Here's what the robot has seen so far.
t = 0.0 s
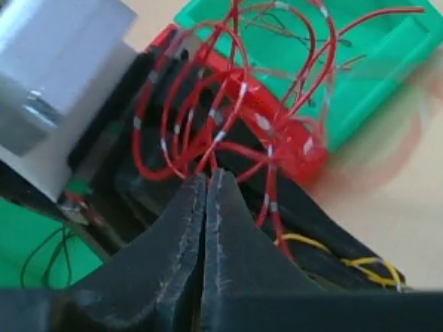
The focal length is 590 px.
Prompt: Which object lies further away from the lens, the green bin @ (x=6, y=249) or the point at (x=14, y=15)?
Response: green bin @ (x=6, y=249)

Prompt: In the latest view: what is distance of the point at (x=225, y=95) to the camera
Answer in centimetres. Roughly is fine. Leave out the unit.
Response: 22

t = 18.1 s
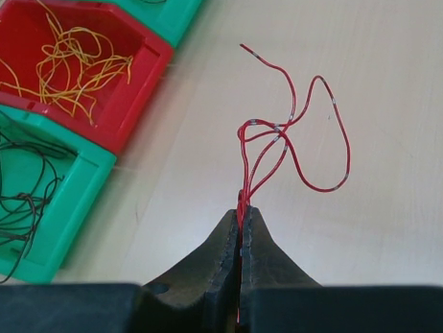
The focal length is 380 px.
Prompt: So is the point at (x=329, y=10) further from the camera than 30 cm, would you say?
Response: Yes

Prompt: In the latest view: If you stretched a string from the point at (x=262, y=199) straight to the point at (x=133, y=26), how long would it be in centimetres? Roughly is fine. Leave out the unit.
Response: 20

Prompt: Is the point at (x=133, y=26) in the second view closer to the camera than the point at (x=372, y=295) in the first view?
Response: No

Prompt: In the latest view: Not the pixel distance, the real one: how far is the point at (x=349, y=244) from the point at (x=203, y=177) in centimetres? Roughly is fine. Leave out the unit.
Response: 14

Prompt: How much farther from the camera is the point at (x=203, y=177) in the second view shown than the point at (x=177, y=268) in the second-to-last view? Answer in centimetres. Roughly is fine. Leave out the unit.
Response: 25

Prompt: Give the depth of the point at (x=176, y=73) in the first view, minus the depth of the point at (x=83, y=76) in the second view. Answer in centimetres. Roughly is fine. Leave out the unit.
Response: -22

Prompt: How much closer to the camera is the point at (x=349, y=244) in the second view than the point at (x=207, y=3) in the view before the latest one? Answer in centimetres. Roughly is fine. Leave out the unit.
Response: 21

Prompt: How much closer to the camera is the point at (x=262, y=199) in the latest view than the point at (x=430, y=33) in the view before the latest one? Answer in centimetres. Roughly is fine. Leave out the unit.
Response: 7

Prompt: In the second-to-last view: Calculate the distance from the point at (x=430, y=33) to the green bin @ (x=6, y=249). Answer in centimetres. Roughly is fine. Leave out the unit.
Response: 36

